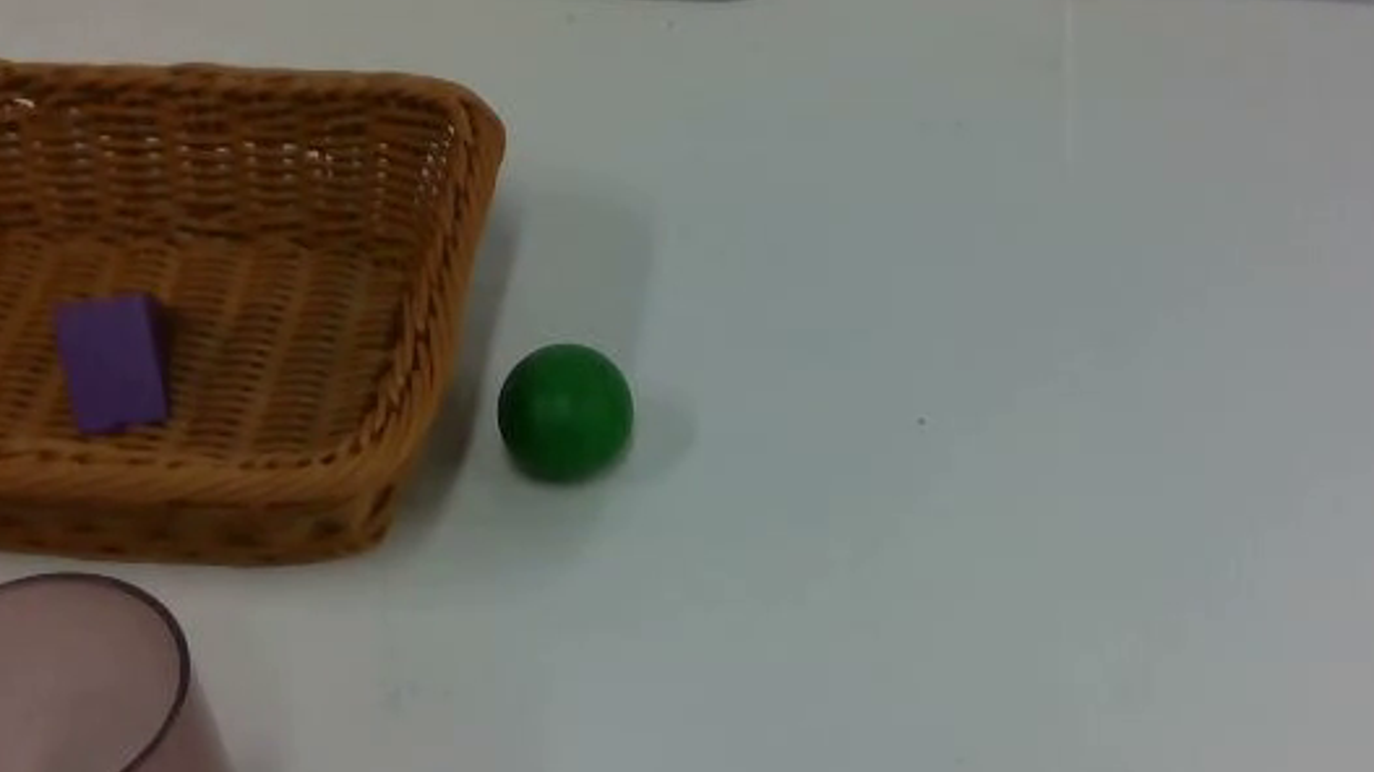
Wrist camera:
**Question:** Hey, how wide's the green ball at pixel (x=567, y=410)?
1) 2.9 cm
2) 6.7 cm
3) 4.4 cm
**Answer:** 3) 4.4 cm

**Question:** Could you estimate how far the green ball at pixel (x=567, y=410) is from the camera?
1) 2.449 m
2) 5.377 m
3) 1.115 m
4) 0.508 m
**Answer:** 4) 0.508 m

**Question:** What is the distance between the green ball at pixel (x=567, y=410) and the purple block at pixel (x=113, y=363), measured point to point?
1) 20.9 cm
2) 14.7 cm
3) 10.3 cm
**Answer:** 2) 14.7 cm

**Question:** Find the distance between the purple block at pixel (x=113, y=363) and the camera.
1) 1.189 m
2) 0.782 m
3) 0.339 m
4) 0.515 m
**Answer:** 4) 0.515 m

